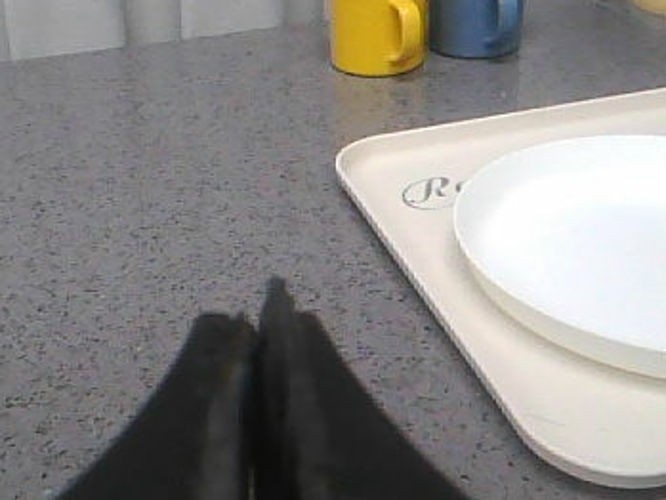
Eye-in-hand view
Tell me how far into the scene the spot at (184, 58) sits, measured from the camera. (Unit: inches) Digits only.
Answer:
27.9
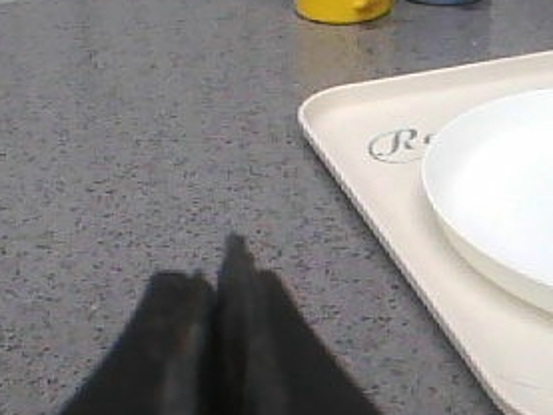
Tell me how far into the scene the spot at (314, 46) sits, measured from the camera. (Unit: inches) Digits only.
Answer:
24.8
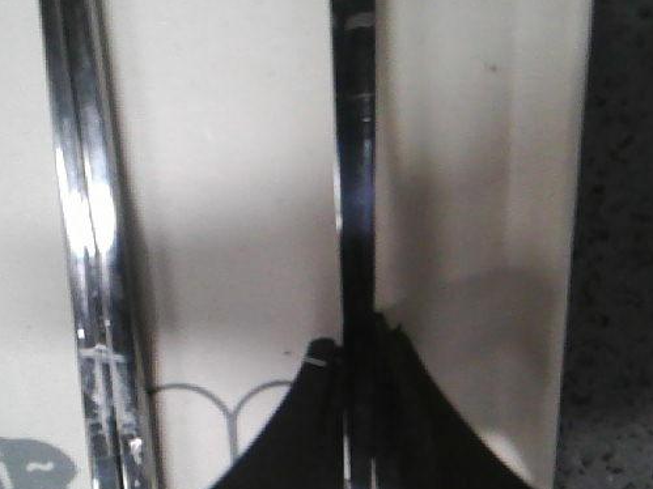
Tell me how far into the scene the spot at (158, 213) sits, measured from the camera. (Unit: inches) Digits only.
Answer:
4.8
